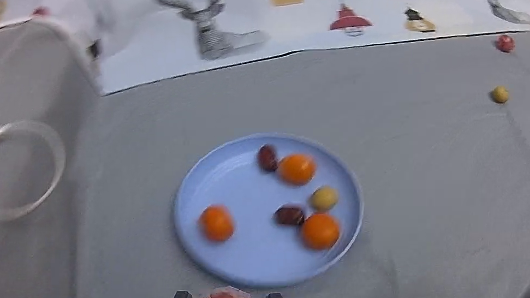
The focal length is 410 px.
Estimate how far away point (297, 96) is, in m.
0.553
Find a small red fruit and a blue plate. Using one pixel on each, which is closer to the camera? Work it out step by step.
Small red fruit: pixel (505, 43), depth ≈ 56.3 cm
Blue plate: pixel (238, 266), depth ≈ 40.1 cm
Compare the depths: 40.1 < 56.3
Closer: blue plate
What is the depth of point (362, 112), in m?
0.521
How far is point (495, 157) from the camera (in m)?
0.446
